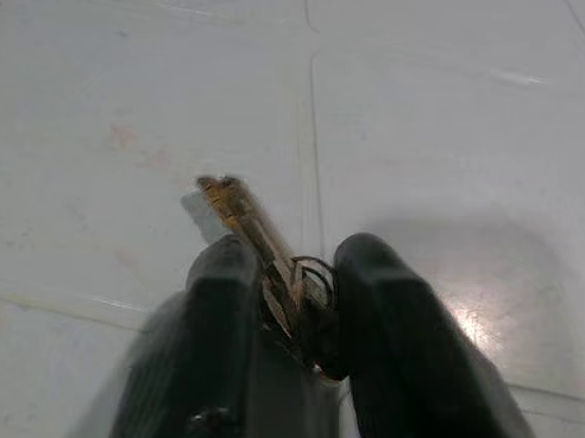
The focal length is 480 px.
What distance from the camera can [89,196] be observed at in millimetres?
115

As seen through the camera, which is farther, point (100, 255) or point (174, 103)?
point (174, 103)

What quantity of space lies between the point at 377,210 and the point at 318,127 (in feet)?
0.10

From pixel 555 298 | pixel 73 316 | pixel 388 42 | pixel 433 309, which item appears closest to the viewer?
pixel 433 309

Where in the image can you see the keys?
(265, 261)

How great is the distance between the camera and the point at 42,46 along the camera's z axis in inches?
5.56

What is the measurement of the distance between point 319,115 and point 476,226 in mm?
53

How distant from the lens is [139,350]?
0.10 meters

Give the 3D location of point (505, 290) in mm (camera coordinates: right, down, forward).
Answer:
(51, 17, 118)

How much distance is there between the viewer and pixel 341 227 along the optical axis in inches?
4.67

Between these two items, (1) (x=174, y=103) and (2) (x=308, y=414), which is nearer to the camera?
(2) (x=308, y=414)

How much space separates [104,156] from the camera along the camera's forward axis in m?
0.12

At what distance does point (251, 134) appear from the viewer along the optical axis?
0.438 feet

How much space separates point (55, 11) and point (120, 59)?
32 mm

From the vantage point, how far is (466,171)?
5.47 inches

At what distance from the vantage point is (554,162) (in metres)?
0.15

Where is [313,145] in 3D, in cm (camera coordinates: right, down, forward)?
(0.5, -2.0, 13.5)

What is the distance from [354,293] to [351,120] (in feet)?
0.23
